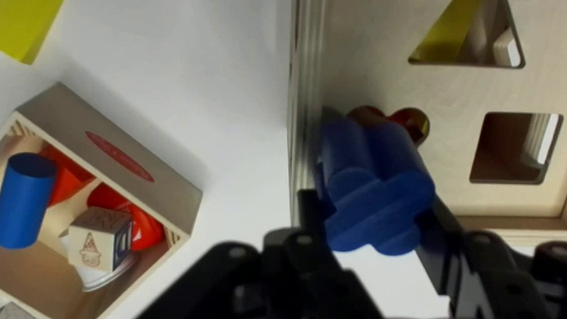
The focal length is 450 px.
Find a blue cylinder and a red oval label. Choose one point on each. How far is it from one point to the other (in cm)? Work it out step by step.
Blue cylinder: pixel (31, 170), depth ~ 28.7 cm
Red oval label: pixel (113, 151), depth ~ 30.6 cm
Difference across the image ~ 4.7 cm
Depth difference = 30.6 - 28.7 = 1.9 cm
Total distance = sqrt(difference across the image**2 + depth difference**2) = sqrt(4.7**2 + 1.9**2) = 5.1 cm
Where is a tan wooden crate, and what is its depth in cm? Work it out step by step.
Location: (28, 273)
Opposite edges: (7, 297), (130, 136)
Size in pixels = sqrt((130 - 7)**2 + (297 - 136)**2) = 203 px
Physical size ~ 14.3 cm
Depth = focal length * physical size / size in pixels = 450 * 14.3 / 203 = 31.7 cm
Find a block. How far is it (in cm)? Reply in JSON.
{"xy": [20, 19], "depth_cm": 28.5}
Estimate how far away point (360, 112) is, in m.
0.186
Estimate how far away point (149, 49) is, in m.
0.307
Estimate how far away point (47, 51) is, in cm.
30.8
